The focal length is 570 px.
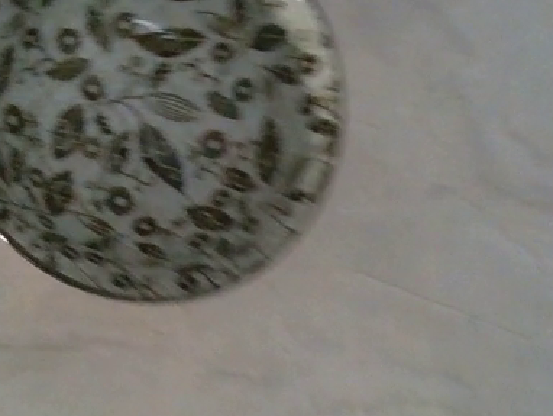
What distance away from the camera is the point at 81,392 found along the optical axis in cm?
21.0

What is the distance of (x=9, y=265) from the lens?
19.9 cm

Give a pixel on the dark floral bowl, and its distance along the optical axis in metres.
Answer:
(142, 99), 0.196 metres

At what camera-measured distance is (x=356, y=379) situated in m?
0.25

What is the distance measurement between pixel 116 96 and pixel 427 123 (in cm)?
13.7

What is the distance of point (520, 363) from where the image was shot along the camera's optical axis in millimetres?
282

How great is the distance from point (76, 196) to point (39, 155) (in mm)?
17

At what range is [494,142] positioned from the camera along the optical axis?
272mm

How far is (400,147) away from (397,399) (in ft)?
0.37

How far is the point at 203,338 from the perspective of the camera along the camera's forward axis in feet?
0.74

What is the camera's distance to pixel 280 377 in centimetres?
23.9

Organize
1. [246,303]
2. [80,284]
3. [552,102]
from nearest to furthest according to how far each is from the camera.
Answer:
[80,284], [246,303], [552,102]

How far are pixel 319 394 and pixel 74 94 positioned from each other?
15.8 centimetres

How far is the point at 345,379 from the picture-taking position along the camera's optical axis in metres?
0.25

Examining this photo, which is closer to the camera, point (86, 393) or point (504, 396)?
point (86, 393)

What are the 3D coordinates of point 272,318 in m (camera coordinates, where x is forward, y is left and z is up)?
(0.237, 0.002, -0.046)

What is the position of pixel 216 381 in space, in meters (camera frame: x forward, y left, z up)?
(0.229, 0.025, -0.072)

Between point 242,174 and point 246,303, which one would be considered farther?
point 246,303
